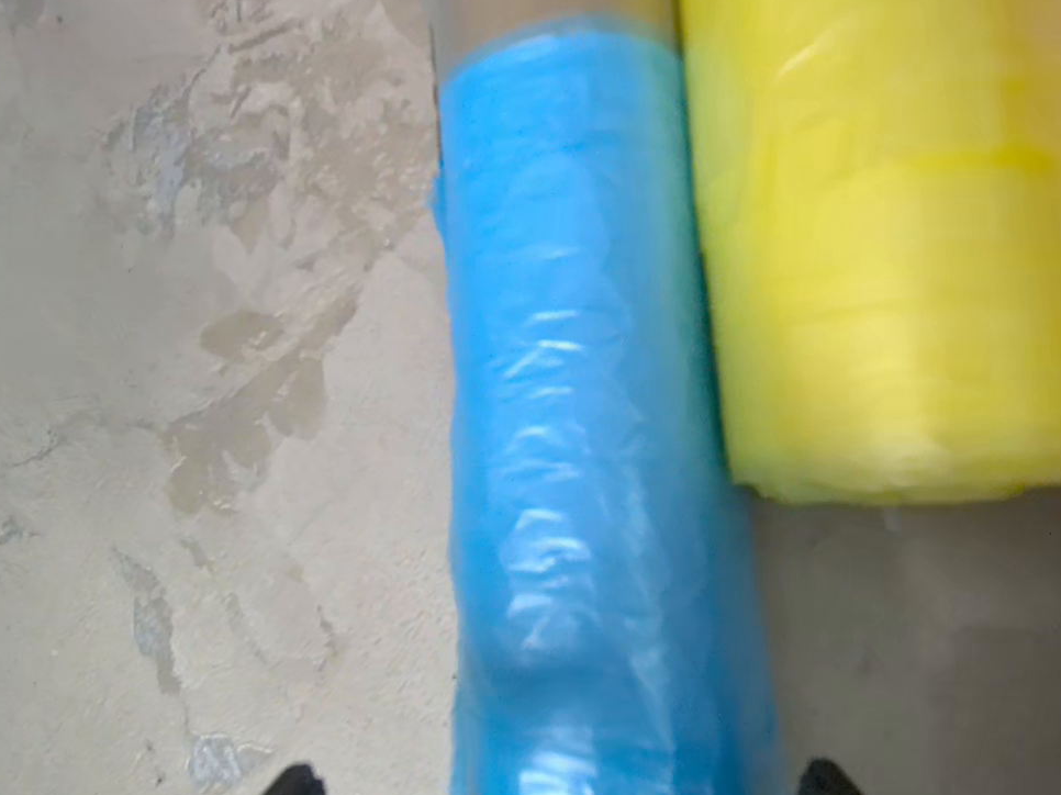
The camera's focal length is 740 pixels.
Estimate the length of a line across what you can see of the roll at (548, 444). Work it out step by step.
Actual size ≈ 3.8 cm
Opposite edges: (453, 448), (720, 438)
Apparent size = √((720 − 453)² + (448 − 438)²) = 267 px
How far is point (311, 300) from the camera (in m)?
0.182
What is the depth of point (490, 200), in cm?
10.9
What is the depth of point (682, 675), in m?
0.095
